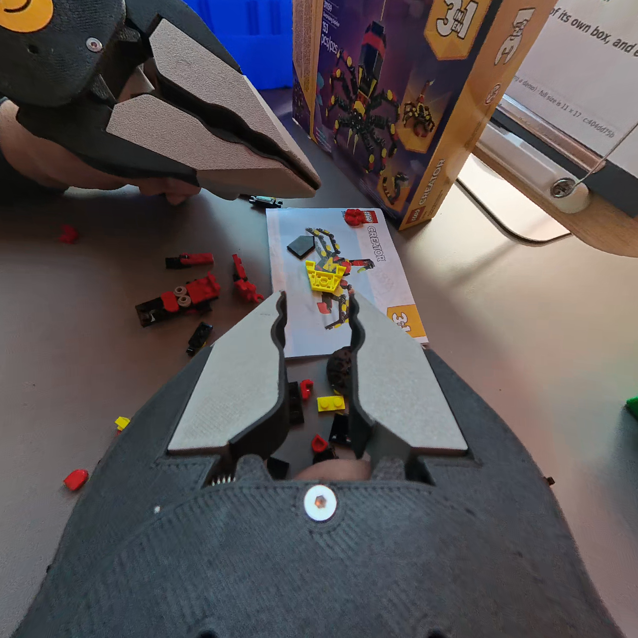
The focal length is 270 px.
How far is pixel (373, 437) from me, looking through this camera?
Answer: 2.7in
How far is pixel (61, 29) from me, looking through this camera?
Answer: 4.5in
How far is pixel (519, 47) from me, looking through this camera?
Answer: 5.6in
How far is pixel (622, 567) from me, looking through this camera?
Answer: 5.4in
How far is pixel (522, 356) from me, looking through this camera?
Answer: 7.5in
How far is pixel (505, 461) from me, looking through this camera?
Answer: 2.4in
